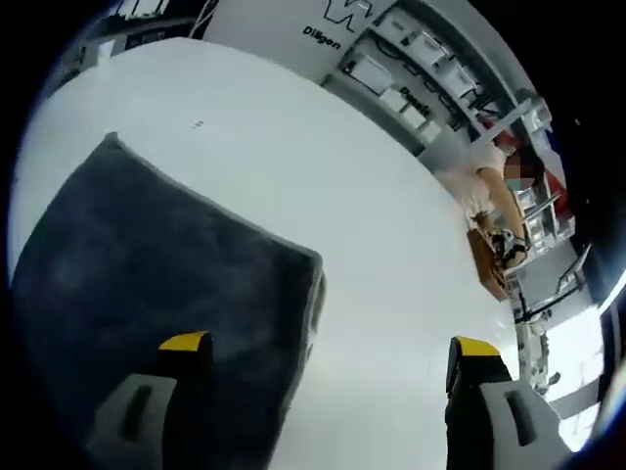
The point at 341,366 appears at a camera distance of 7.9 in.
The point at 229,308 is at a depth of 6.1 in.
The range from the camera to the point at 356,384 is 7.8 in.
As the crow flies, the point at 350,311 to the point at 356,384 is 3.6 in.
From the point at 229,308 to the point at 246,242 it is 2.7 in.
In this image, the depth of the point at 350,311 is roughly 9.6 in.
